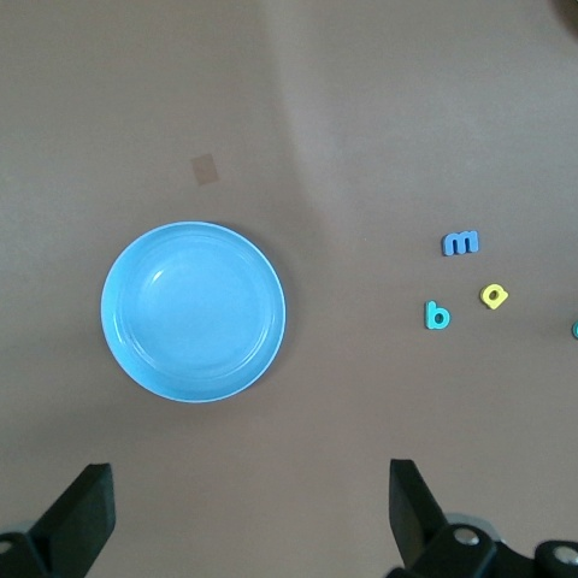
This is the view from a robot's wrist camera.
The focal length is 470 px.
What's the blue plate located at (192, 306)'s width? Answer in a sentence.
The true width of the blue plate located at (192, 306) is 0.196 m.
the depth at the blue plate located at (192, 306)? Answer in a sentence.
The image puts the blue plate located at (192, 306) at a depth of 0.518 m.
